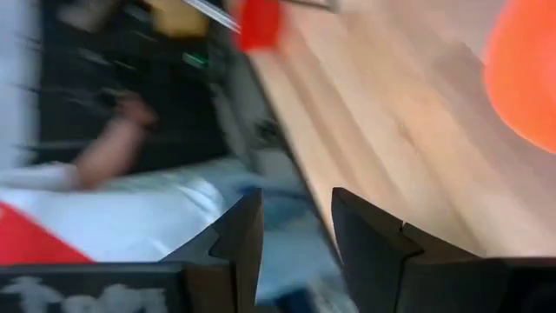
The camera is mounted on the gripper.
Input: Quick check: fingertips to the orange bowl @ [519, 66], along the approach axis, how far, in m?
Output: That'd be 0.098 m.
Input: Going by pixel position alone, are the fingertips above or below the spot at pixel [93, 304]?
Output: In the shot, the fingertips are above the spot at pixel [93, 304].
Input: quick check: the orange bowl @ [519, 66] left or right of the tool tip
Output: Right, that's it.
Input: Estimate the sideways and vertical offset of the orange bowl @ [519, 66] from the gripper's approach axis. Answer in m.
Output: The gripper should go 0.149 m to the right and 0.047 m up.
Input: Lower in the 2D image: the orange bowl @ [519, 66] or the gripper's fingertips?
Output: In the 2D image, the gripper's fingertips appear lower than the orange bowl @ [519, 66].
